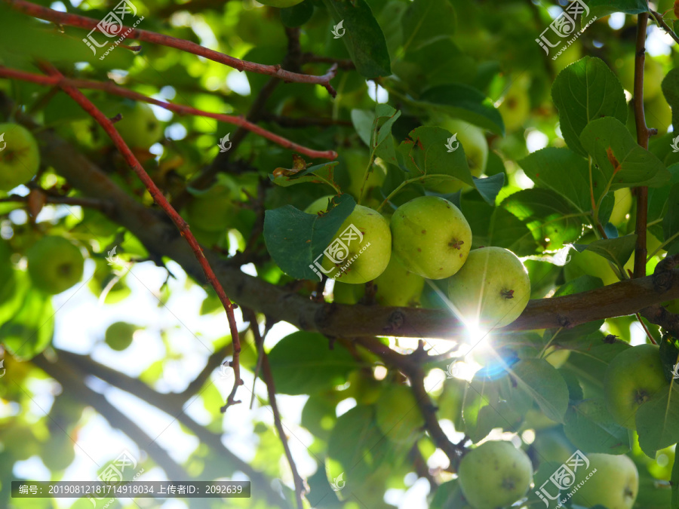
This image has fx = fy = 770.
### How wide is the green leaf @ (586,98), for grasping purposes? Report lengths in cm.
4.4 cm

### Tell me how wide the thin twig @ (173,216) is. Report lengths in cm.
0.4 cm

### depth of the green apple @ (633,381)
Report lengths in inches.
16.5 in

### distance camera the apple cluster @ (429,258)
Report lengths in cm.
39.8 cm

